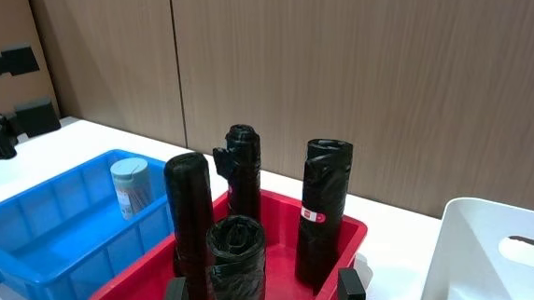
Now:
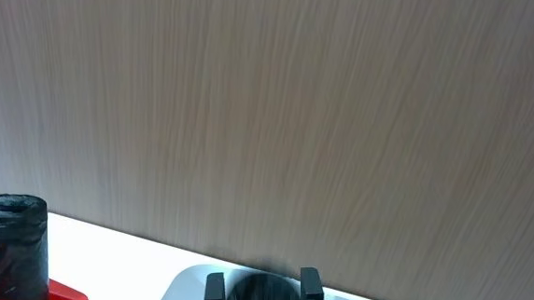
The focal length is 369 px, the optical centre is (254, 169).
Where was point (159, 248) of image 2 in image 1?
[385, 208]
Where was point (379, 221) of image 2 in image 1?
out of view
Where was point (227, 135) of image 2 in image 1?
[465, 103]
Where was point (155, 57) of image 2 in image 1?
[404, 41]
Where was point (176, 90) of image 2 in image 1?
[420, 67]
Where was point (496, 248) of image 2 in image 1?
out of view
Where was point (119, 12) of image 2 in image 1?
[377, 8]
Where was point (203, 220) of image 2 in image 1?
[430, 183]
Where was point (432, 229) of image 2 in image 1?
out of view
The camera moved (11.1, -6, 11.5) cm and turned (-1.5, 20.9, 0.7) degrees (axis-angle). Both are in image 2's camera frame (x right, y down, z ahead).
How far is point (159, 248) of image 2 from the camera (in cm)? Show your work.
In image 1: (385, 208)
Lens distortion: small
Without the rotation = (385, 208) rotated by (1.5, -20.9, -0.7) degrees = (246, 195)
Parallax in x = 246 − 159 = 87 px
Pixels from centre = 246 − 254 = -8 px
Depth = (focal length × move right − pixels from centre × move ahead) / parallax = (369 × 11.1 − (-8) × 11.5) / 87 = (4095.9 − (-92)) / 87 = 4187.9 / 87 = 48.1 cm
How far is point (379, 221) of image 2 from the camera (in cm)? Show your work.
In image 1: out of view, so can't triangulate
Depth ≈ 40.0 cm
